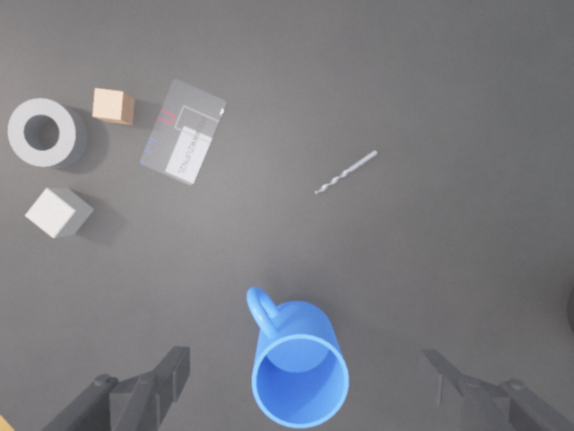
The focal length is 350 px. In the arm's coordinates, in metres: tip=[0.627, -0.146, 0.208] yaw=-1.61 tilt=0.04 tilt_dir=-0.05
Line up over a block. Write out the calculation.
Block: pixel (59, 212)
Spot straight below the gripper: (292, 266)
Gap right in the picture ≈ -0.203 m
Gap up in the picture ≈ 0.050 m
Picture right, in the arm's axes = (cos(yaw), sin(yaw)) = (cos(-1.61), sin(-1.61)) = (-0.039, -0.999)
Picture up, in the arm's axes = (-sin(yaw), cos(yaw)) = (0.999, -0.039)
Move = gap right × picture right + gap up × picture up = -0.203 × (-0.039, -0.999) + 0.050 × (0.999, -0.039) = (0.058, 0.201) m
New position = tip + move = (0.627, -0.146) + (0.058, 0.201) = (0.685, 0.055) m
Length of the move = √(0.058² + 0.201²) = 0.209 m
Lined up before the move (within 0.02 m)? 0.209 ≥ 0.02, so no
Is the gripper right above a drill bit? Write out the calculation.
Drill bit: pixel (348, 171)
Spot straight below the gripper: (292, 266)
Gap right in the picture ≈ 0.050 m
Gap up in the picture ≈ 0.092 m
Picture right, in the arm's axes = (cos(yaw), sin(yaw)) = (cos(-1.61), sin(-1.61)) = (-0.039, -0.999)
Picture up, in the arm's axes = (-sin(yaw), cos(yaw)) = (0.999, -0.039)
Move = gap right × picture right + gap up × picture up = 0.050 × (-0.039, -0.999) + 0.092 × (0.999, -0.039) = (0.090, -0.054) m
New position = tip + move = (0.627, -0.146) + (0.090, -0.054) = (0.717, -0.200) m
Length of the move = √(0.090² + (-0.054)²) = 0.105 m
Lined up (within 0.02 m)? 0.105 ≥ 0.02, so no
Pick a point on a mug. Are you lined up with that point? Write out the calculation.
Mug: pixel (296, 365)
Spot straight below the gripper: (292, 266)
Gap right in the picture ≈ 0.006 m
Gap up in the picture ≈ -0.097 m
Picture right, in the arm's axes = (cos(yaw), sin(yaw)) = (cos(-1.61), sin(-1.61)) = (-0.039, -0.999)
Picture up, in the arm's axes = (-sin(yaw), cos(yaw)) = (0.999, -0.039)
Move = gap right × picture right + gap up × picture up = 0.006 × (-0.039, -0.999) + (-0.097) × (0.999, -0.039) = (-0.097, -0.002) m
New position = tip + move = (0.627, -0.146) + (-0.097, -0.002) = (0.530, -0.148) m
Length of the move = √((-0.097)² + (-0.002)²) = 0.097 m
Lined up (within 0.02 m)? 0.097 ≥ 0.02, so no
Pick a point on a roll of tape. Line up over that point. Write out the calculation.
Roll of tape: pixel (30, 127)
Spot straight below the gripper: (292, 266)
Gap right in the picture ≈ -0.240 m
Gap up in the picture ≈ 0.126 m
Picture right, in the arm's axes = (cos(yaw), sin(yaw)) = (cos(-1.61), sin(-1.61)) = (-0.039, -0.999)
Picture up, in the arm's axes = (-sin(yaw), cos(yaw)) = (0.999, -0.039)
Move = gap right × picture right + gap up × picture up = -0.240 × (-0.039, -0.999) + 0.126 × (0.999, -0.039) = (0.135, 0.235) m
New position = tip + move = (0.627, -0.146) + (0.135, 0.235) = (0.762, 0.089) m
Length of the move = √(0.135² + 0.235²) = 0.271 m
Lined up before the move (within 0.02 m)? 0.271 ≥ 0.02, so no
